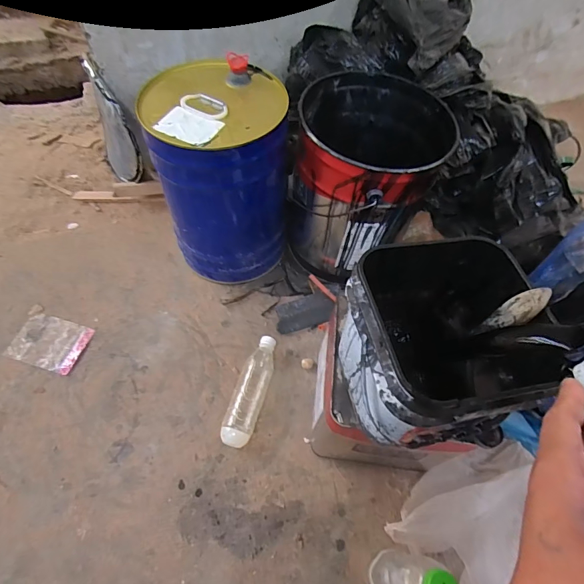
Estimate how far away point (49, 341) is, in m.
0.806
